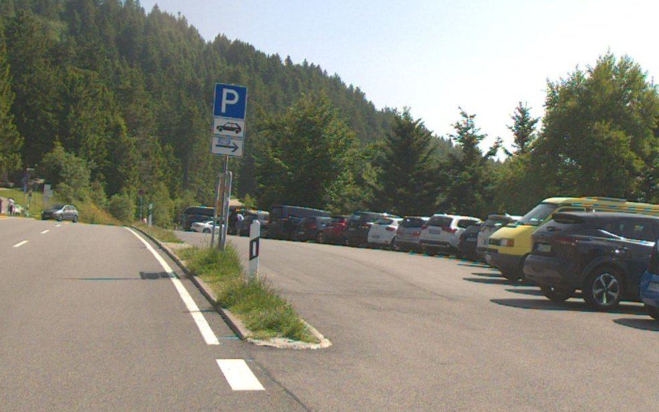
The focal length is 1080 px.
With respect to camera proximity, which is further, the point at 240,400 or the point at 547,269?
the point at 547,269

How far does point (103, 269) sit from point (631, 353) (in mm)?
11765

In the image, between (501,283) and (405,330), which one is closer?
(405,330)

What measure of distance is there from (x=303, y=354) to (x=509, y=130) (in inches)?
2127

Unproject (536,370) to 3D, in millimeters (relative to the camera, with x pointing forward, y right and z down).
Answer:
(10451, 2014, 1525)

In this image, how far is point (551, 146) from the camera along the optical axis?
46.3 m

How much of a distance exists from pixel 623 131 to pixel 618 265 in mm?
27517

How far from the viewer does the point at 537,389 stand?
922 cm

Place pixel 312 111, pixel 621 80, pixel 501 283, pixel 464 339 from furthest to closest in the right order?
pixel 312 111
pixel 621 80
pixel 501 283
pixel 464 339

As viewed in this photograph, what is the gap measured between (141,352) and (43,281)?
25.6 ft

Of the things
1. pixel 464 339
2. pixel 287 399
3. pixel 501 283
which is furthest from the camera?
pixel 501 283

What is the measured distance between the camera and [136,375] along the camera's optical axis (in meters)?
8.99

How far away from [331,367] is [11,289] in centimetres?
784

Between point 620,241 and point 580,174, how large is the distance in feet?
94.3

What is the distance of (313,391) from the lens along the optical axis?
8.45 m

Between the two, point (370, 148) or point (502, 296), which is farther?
point (370, 148)

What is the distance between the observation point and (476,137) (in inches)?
2529

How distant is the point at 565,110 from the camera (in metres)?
45.4

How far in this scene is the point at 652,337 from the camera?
1399cm

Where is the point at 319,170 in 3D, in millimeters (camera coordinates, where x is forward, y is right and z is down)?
(72043, -648, -2225)

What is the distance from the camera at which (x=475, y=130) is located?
210 feet

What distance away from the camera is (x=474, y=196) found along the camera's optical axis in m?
64.3

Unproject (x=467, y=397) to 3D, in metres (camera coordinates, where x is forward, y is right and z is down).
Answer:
(8.59, 1.10, 1.46)
